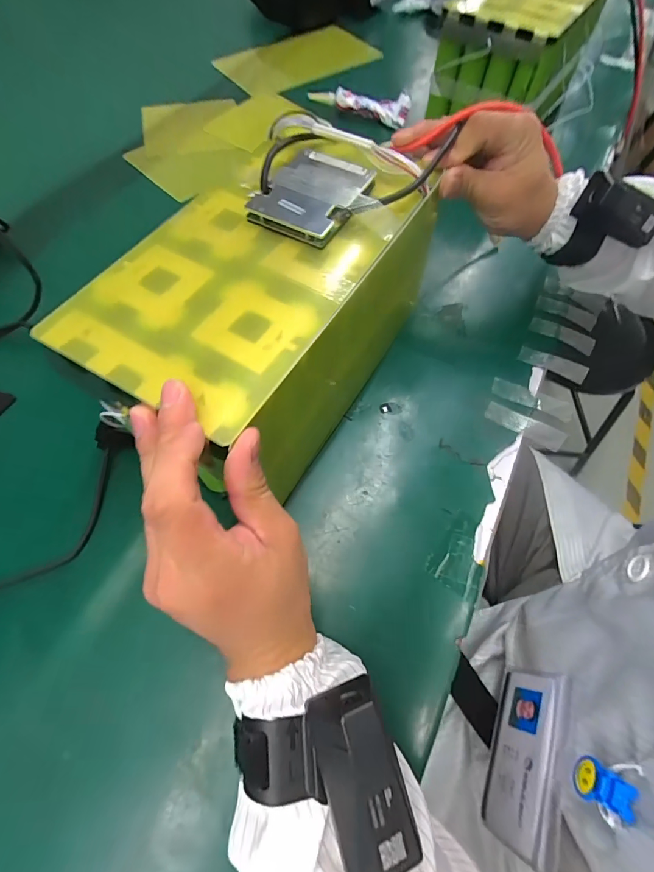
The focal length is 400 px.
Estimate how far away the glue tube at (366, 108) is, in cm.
61.6
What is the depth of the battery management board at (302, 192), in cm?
27.9
